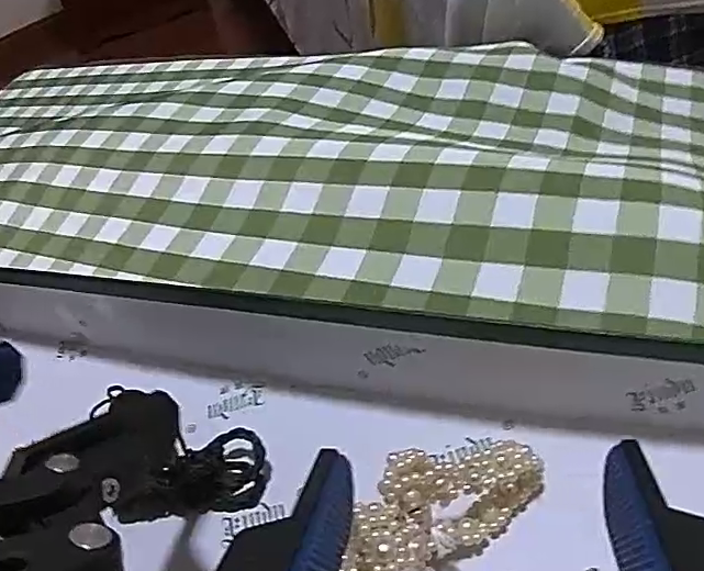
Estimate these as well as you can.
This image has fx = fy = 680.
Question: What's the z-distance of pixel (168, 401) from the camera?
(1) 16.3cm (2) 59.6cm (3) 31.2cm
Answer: 1

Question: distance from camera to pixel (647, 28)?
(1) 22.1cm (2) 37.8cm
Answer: 2

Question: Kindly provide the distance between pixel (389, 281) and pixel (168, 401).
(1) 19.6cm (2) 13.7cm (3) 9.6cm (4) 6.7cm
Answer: 3

